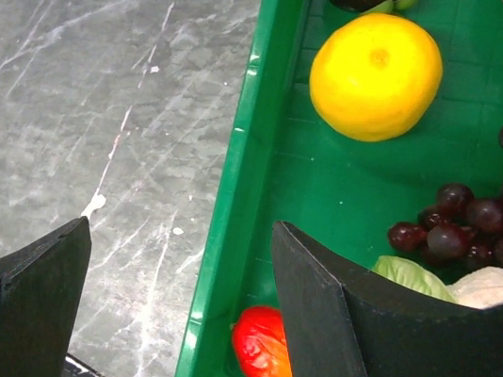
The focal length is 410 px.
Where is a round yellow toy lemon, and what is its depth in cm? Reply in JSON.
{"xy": [376, 66], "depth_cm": 22.9}
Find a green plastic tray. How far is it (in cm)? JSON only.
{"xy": [310, 178], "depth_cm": 30.1}
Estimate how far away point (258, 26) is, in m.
0.267
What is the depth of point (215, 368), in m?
0.277
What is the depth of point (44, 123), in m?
0.391
